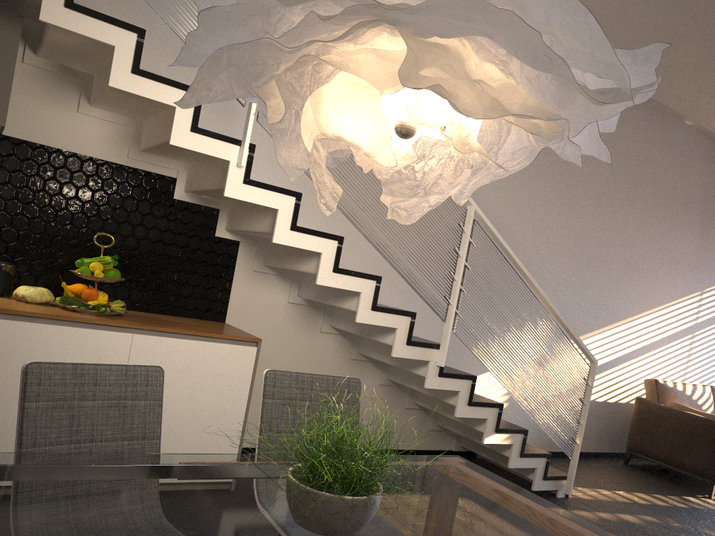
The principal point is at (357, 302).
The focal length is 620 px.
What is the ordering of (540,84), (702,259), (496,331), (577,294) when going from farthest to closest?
(702,259)
(577,294)
(496,331)
(540,84)

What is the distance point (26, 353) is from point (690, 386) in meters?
6.16

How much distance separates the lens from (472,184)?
1558mm

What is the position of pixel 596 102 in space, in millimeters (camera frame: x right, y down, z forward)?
(422, -351, 1091)

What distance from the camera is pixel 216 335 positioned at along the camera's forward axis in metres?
3.34

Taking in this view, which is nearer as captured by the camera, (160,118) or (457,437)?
(160,118)

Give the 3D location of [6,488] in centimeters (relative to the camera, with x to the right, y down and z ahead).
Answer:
(-77, 41, 136)

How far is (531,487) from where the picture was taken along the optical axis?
4755mm

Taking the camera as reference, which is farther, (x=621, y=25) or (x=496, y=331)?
(x=621, y=25)

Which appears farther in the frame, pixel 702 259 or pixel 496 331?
pixel 702 259

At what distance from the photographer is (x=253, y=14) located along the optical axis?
3.95 feet

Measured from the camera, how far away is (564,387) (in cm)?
441

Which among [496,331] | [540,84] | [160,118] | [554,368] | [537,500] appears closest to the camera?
[540,84]

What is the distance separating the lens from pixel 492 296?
3.92 metres

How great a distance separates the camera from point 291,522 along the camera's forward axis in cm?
146

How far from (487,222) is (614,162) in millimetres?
2742

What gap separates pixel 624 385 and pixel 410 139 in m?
5.62

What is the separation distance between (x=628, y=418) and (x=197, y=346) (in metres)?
4.98

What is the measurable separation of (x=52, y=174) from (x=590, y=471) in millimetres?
4956

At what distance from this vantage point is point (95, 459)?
163cm

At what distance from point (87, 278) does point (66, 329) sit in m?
0.33

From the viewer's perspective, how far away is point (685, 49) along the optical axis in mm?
4526

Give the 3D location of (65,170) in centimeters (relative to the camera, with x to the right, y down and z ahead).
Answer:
(-160, -72, 339)
